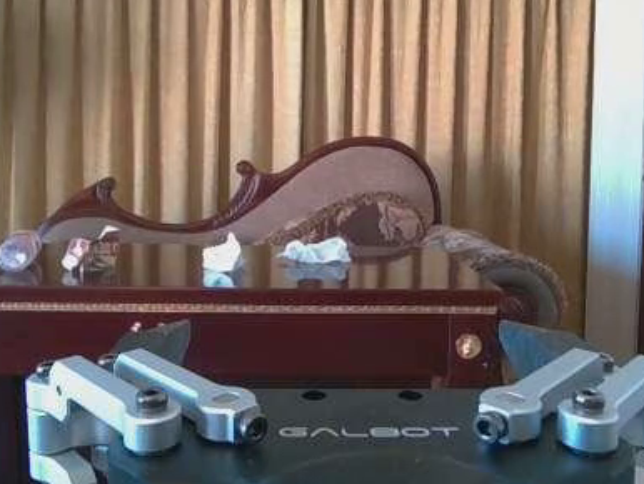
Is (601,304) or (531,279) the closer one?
(531,279)

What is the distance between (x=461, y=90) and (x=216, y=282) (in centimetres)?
245.5

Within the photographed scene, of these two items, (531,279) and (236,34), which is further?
(236,34)

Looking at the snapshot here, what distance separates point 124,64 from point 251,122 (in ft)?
2.228

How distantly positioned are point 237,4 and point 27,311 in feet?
7.753

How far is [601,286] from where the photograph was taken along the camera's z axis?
285.2 centimetres

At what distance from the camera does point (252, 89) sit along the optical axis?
3.121m

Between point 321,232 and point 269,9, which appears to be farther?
point 269,9

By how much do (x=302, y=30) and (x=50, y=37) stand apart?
1218mm

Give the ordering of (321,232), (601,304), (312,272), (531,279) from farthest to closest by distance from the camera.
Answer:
(601,304)
(321,232)
(531,279)
(312,272)

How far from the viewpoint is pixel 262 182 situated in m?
2.704

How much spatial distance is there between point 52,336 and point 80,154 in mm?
2276

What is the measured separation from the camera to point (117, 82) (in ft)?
10.173

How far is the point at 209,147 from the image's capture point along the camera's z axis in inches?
124.27

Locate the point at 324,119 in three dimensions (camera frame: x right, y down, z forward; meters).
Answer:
(0.012, -0.614, 3.217)

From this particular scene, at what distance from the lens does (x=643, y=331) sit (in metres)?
2.475

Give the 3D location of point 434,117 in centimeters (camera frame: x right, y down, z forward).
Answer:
(56.6, -62.7, 324.7)

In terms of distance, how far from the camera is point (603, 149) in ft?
9.177

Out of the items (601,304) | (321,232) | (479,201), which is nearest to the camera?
(321,232)

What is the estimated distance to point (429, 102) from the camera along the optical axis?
3.241 metres

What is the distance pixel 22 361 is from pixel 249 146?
217.2cm

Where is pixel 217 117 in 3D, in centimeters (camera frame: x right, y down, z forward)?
(-51.1, -61.1, 315.6)

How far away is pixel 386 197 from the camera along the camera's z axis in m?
2.472
